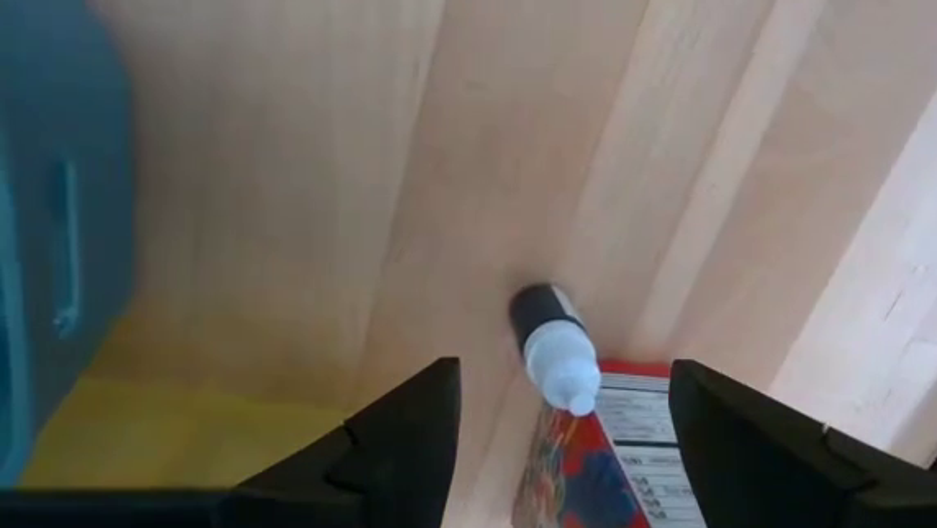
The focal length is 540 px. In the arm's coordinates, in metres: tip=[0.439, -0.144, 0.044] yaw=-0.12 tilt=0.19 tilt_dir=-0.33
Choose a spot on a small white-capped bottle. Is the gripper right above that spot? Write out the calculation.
Small white-capped bottle: pixel (551, 338)
Going straight down, the gripper lands at: (546, 330)
Gap right in the image ~ 0.001 m
Gap up in the image ~ -0.002 m
Image right, in the arm's axes = (cos(yaw), sin(yaw)) = (cos(-0.12), sin(-0.12)) = (0.993, -0.120)
Image up, in the arm's axes = (-sin(yaw), cos(yaw)) = (0.120, 0.993)
Move = gap right * image right + gap up * image up = 0.001 * (0.993, -0.120) + (-0.002) * (0.120, 0.993) = (0.001, -0.002) m
Goal = tip + move = (0.439, -0.144) + (0.001, -0.002) = (0.440, -0.146) m
Length of the move = sqrt(0.001**2 + (-0.002)**2) = 0.002 m
Lined up (within 0.02 m)? 0.002 < 0.02, so yes
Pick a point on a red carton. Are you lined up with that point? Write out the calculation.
Red carton: pixel (598, 481)
Going straight down, the gripper lands at: (546, 330)
Gap right in the image ~ 0.010 m
Gap up in the image ~ -0.034 m
Image right, in the arm's axes = (cos(yaw), sin(yaw)) = (cos(-0.12), sin(-0.12)) = (0.993, -0.120)
Image up, in the arm's axes = (-sin(yaw), cos(yaw)) = (0.120, 0.993)
Move = gap right * image right + gap up * image up = 0.010 * (0.993, -0.120) + (-0.034) * (0.120, 0.993) = (0.006, -0.035) m
Goal = tip + move = (0.439, -0.144) + (0.006, -0.035) = (0.445, -0.179) m
Length of the move = sqrt(0.006**2 + (-0.035)**2) = 0.036 m
Lined up (within 0.02 m)? 0.036 >= 0.02, so no
